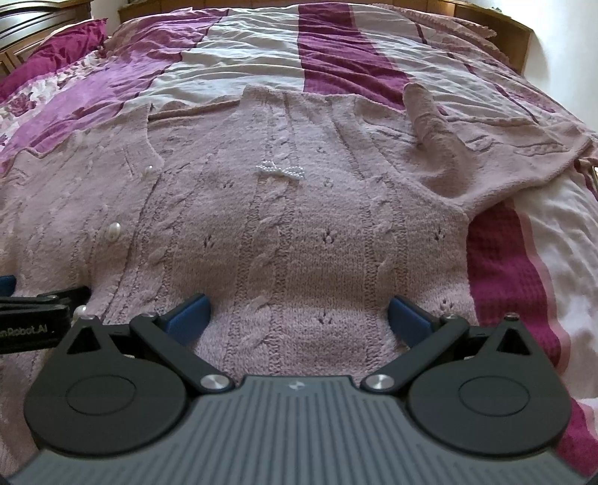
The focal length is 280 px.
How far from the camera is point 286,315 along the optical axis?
0.14 meters

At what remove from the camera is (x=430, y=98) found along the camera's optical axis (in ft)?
0.75

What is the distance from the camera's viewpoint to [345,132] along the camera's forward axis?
25.0cm

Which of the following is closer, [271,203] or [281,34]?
[271,203]

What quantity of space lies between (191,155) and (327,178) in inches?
4.92

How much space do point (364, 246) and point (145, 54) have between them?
905mm

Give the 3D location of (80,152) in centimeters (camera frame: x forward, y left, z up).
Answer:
(26.1, 27.2, 10.2)

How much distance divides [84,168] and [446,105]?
0.46m

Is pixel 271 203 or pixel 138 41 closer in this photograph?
pixel 271 203

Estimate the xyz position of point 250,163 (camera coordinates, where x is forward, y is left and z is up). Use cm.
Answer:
(21.4, 3.7, 5.5)

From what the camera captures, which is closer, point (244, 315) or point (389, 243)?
point (244, 315)

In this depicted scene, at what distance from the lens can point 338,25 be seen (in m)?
0.71

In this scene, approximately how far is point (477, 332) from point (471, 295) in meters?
0.08

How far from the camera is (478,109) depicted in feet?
1.00

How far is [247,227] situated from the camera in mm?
169

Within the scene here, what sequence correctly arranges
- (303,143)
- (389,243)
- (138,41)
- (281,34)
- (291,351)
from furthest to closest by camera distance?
(138,41) > (281,34) > (303,143) > (389,243) > (291,351)

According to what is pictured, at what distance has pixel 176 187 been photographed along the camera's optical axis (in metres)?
0.20

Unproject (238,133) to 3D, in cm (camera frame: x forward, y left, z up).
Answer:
(25.4, 5.8, 9.7)

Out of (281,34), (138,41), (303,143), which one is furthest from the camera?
(138,41)

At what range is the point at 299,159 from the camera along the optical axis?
22.2 cm

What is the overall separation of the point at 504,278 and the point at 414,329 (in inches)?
4.03

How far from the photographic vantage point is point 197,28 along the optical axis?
0.70m

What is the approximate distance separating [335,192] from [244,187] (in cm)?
6.4
